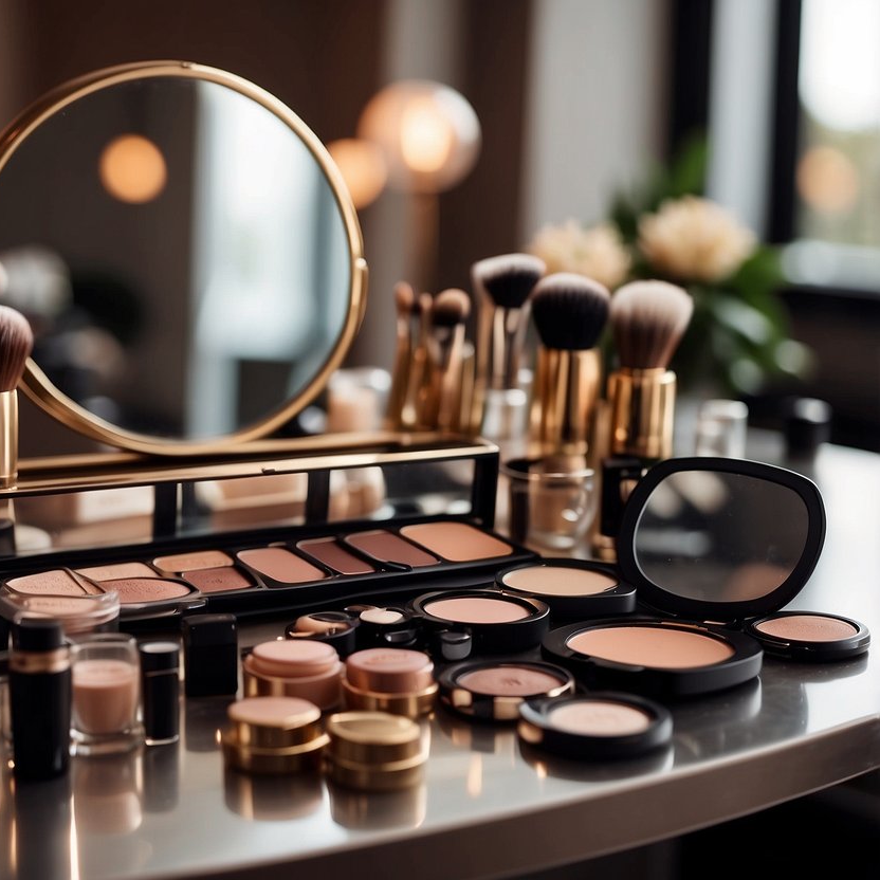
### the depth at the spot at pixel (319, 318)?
94.7cm

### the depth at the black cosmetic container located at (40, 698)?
66.8cm

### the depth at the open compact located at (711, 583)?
81.2cm

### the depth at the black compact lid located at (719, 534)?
83.3cm

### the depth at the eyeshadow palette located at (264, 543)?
86.4cm

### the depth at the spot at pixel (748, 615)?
79.2cm

